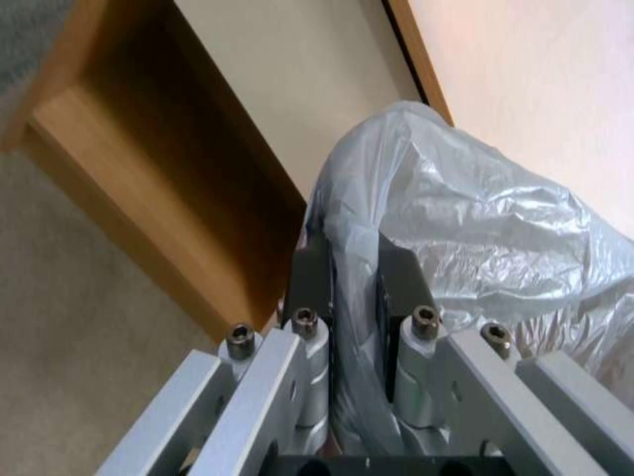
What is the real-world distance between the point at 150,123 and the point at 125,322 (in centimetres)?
21.7

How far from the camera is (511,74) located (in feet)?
1.958

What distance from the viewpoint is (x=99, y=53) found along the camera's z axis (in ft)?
1.317

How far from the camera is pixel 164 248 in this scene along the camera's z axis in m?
0.432

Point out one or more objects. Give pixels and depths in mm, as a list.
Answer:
- bag (476,225): 151 mm

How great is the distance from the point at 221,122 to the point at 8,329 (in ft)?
1.299

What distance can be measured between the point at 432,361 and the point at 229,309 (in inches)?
17.48

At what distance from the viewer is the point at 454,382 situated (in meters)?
0.079

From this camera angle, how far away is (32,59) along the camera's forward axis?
0.427 meters

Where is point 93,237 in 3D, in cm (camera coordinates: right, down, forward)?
(-29.3, 0.1, 41.8)

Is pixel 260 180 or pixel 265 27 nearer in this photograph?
pixel 265 27

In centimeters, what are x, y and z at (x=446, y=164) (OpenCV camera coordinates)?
(5.9, -2.4, 14.2)

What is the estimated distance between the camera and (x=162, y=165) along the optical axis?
0.468 m

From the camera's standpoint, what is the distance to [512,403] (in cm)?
6.3

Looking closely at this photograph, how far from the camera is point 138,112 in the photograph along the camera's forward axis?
0.458 m

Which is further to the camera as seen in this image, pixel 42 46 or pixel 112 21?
pixel 42 46

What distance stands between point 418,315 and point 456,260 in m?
0.072

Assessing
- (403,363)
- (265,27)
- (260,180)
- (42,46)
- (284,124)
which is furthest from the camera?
(260,180)
